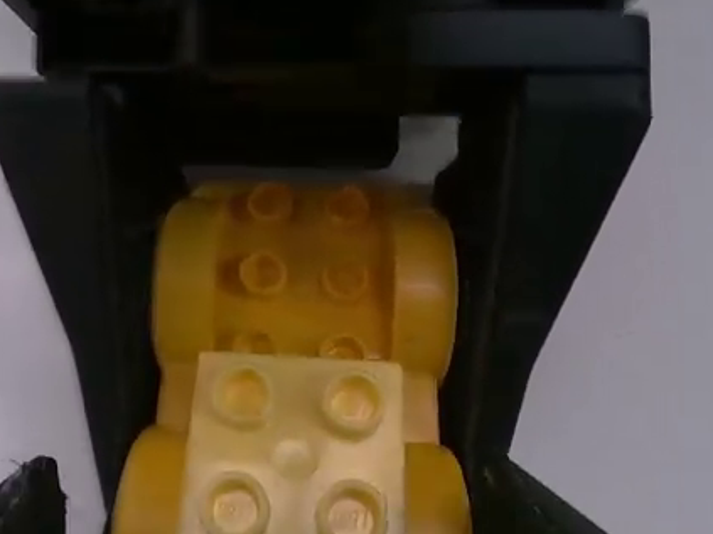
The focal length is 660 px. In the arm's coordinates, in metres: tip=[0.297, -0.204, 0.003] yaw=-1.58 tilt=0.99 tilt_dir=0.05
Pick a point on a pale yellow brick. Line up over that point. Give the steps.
Pale yellow brick: at (289, 437)
Spot straight below the gripper: (263, 496)
Gap right in the picture ≈ 0.004 m
Gap up in the picture ≈ 0.008 m
Picture right, in the arm's axes = (cos(yaw), sin(yaw)) = (cos(-1.58), sin(-1.58)) = (-0.009, -1.000)
Picture up, in the arm's axes = (-sin(yaw), cos(yaw)) = (1.000, -0.009)
Move = gap right × picture right + gap up × picture up = 0.004 × (-0.009, -1.000) + 0.008 × (1.000, -0.009) = (0.008, -0.004) m
Target = tip + move = (0.297, -0.204) + (0.008, -0.004) = (0.305, -0.208) m
Length of the move = √(0.008² + (-0.004)²) = 0.009 m
Lined up already (within 0.02 m)? 0.009 < 0.02, so yes
